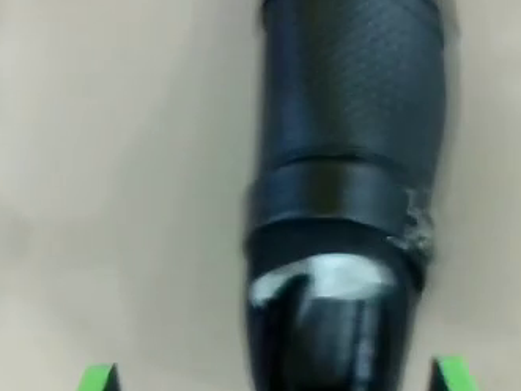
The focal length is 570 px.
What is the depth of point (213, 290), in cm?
31.7
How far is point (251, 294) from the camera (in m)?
0.214
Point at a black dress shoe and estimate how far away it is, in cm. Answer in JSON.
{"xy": [339, 226], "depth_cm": 20.0}
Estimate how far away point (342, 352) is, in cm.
20.2
